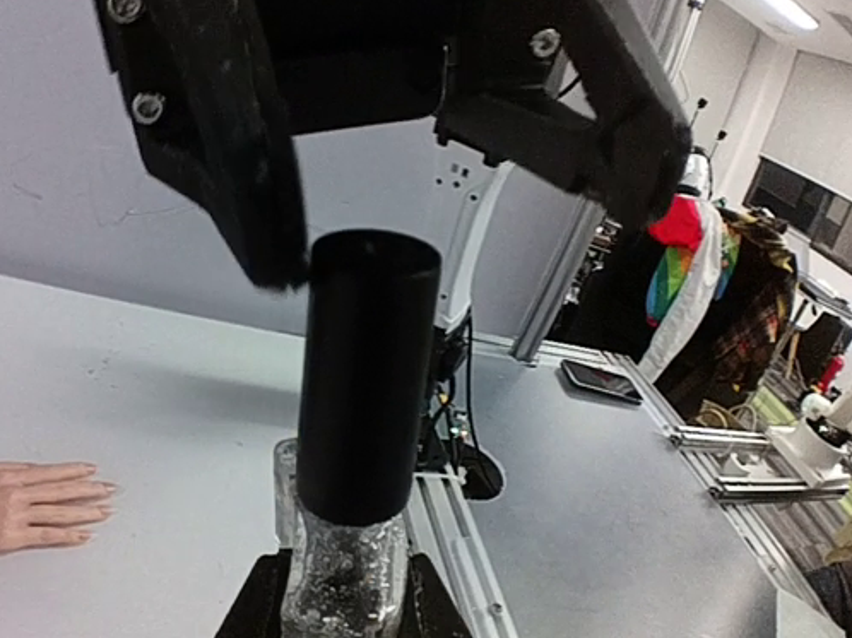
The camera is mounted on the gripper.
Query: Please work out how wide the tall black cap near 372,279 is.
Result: ~0.014 meters
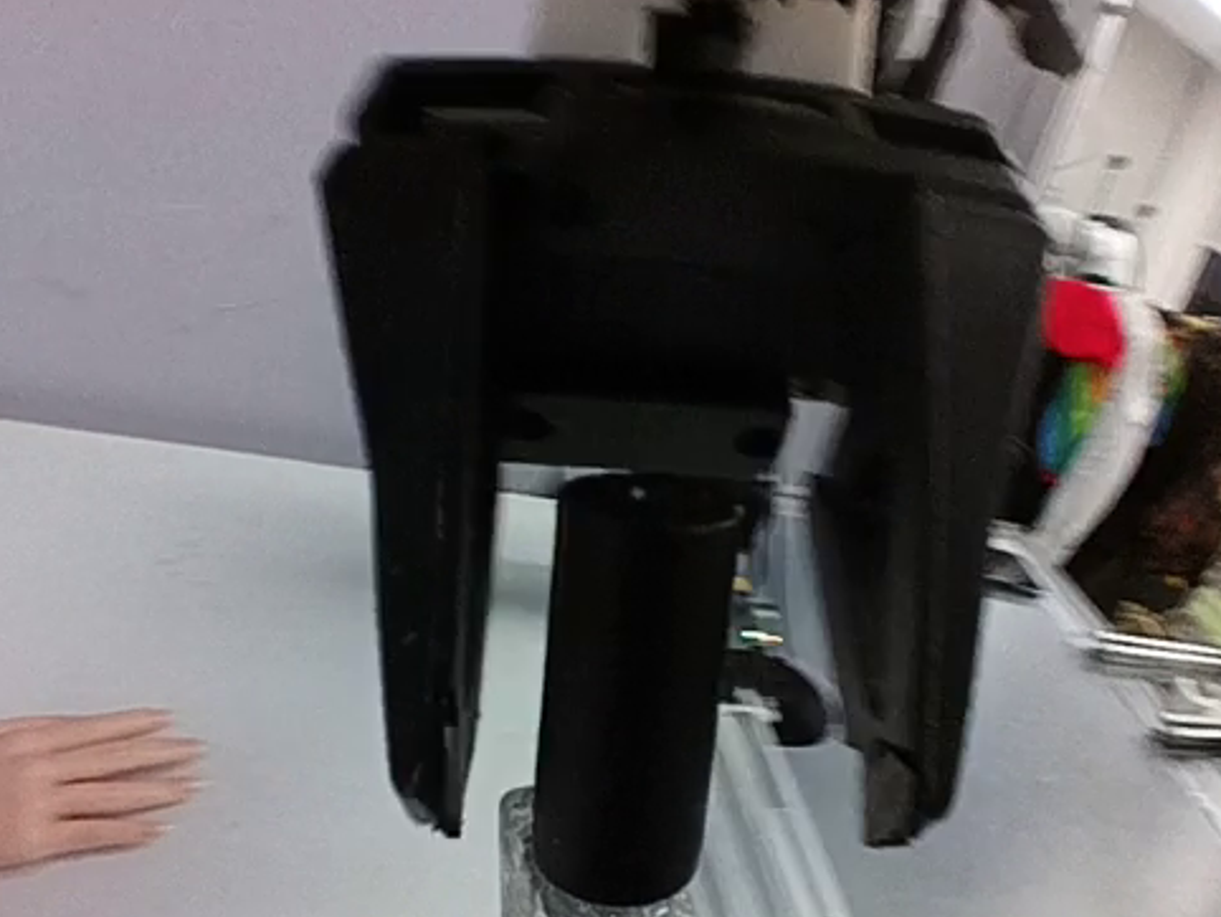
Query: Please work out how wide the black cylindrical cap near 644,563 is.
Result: ~0.014 meters
